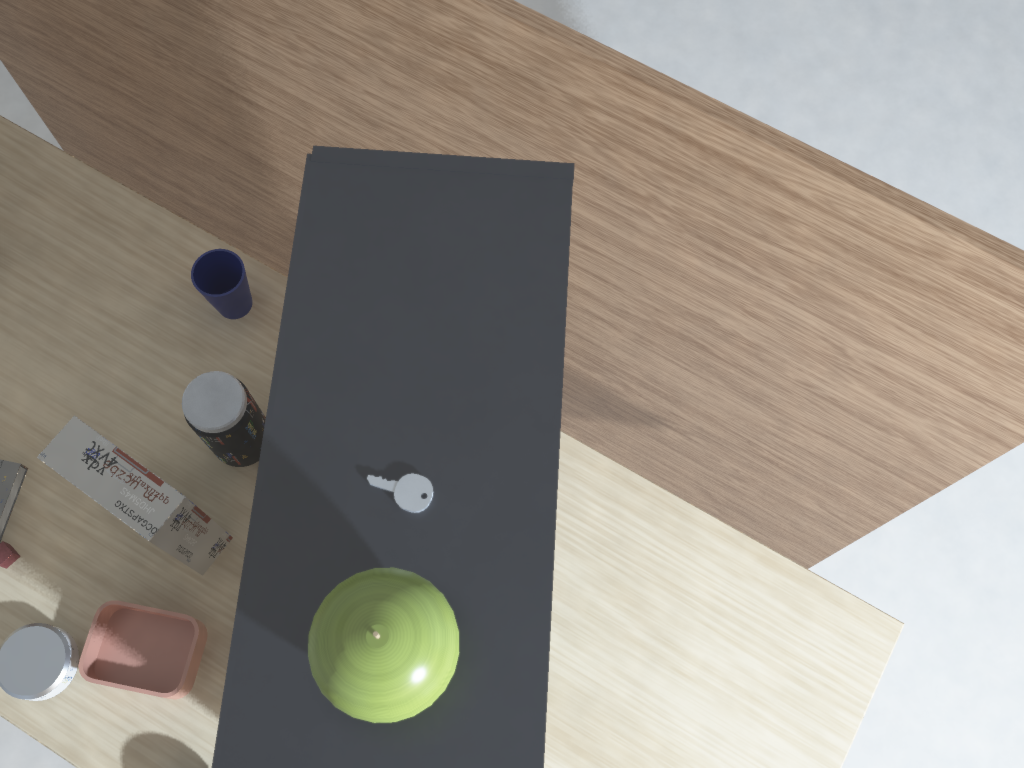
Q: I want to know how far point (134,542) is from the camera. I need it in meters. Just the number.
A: 1.24
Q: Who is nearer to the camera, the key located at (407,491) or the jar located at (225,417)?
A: key
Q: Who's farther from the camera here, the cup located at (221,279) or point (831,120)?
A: point (831,120)
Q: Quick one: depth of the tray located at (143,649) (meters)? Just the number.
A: 1.20
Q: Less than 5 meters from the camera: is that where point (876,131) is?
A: Yes
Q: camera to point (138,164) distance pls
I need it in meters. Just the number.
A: 2.10
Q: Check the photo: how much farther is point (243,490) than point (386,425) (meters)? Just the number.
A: 0.63
